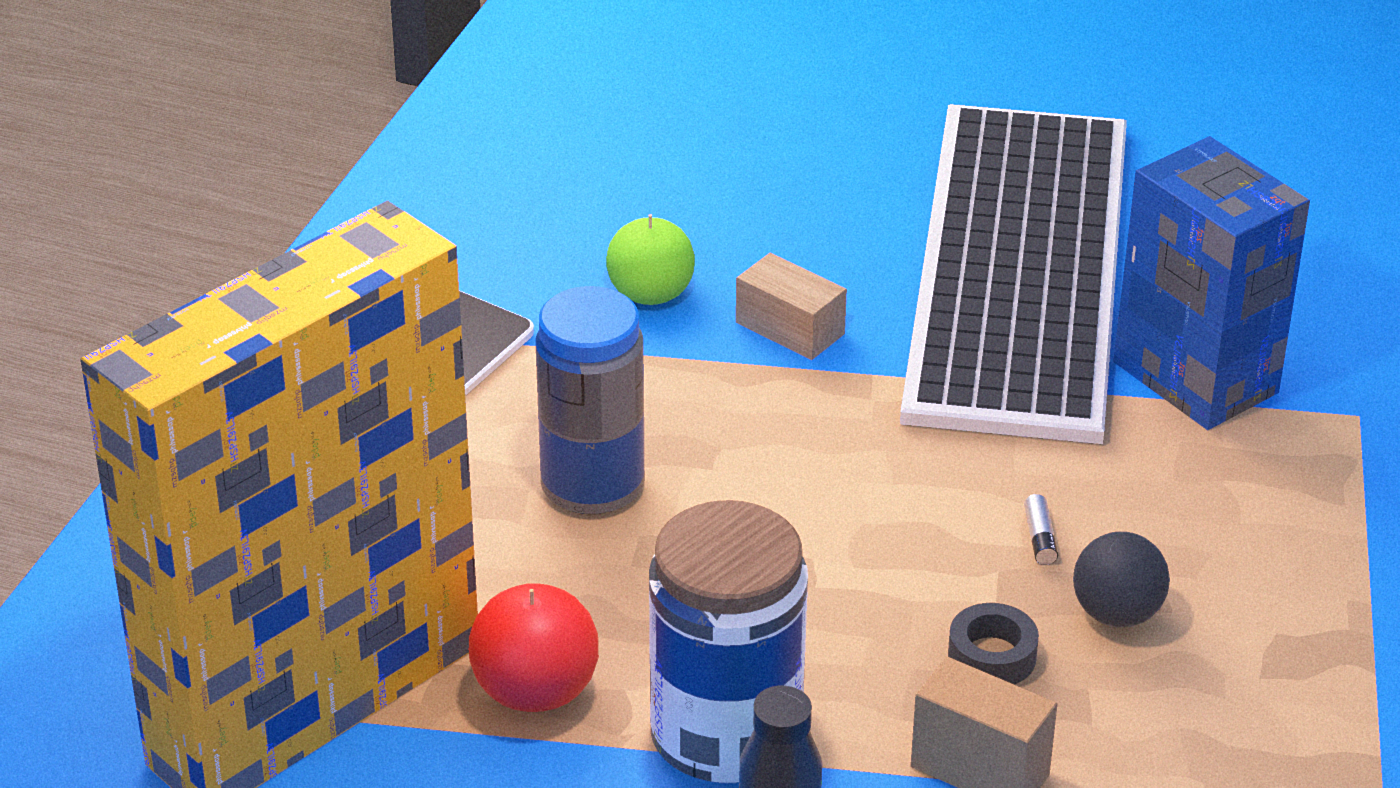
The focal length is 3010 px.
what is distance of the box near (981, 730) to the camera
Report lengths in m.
The range from the camera to the box near (981, 730) is 1.65 m.
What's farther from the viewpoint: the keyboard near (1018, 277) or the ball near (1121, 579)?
Of the keyboard near (1018, 277) and the ball near (1121, 579), the one farther from the camera is the keyboard.
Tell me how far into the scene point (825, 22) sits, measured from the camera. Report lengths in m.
Measured from the camera, point (825, 22) is 2.31 m away.
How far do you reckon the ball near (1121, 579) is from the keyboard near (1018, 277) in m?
The actual distance between the ball near (1121, 579) and the keyboard near (1018, 277) is close to 0.34 m.
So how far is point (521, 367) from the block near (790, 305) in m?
The 3D distance between point (521, 367) and the block near (790, 305) comes to 0.18 m.
